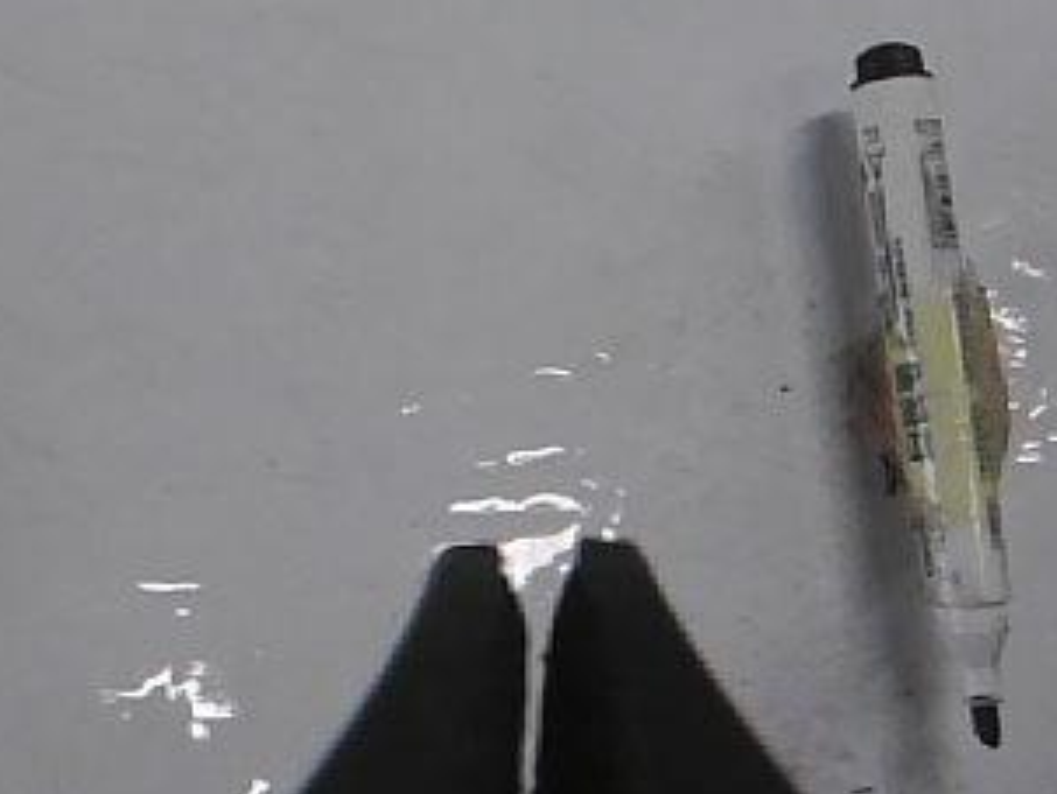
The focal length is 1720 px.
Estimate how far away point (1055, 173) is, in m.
0.371
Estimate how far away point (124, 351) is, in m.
0.294
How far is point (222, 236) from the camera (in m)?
0.303
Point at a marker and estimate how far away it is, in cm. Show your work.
Location: (936, 327)
Endpoints: (883, 48), (1000, 692)
Apparent size = √((1000 − 883)² + (692 − 48)²) = 655 px
Physical size ≈ 12.7 cm
Distance from the camera = focal length × physical size ÷ apparent size = 1720 × 12.7 ÷ 655 = 33.3 cm
